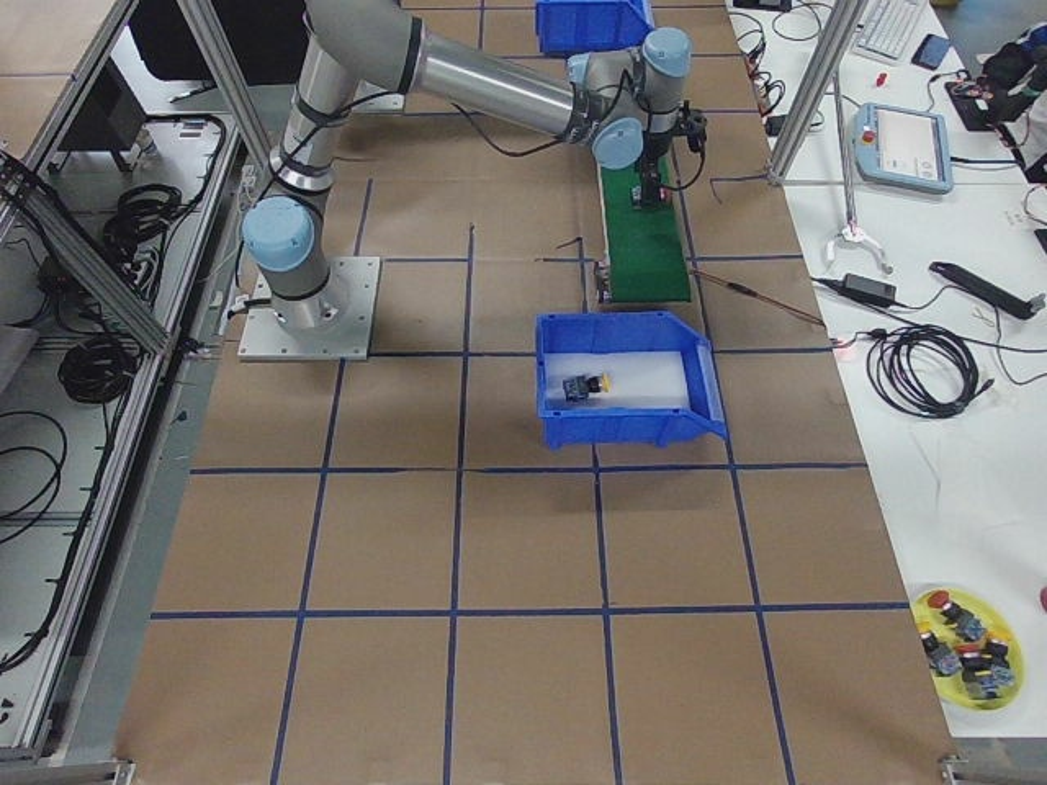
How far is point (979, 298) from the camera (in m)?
1.33
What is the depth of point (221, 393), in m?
1.14
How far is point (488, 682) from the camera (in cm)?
89.4
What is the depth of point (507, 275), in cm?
127.4
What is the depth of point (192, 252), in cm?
218.5
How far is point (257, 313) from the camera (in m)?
1.21
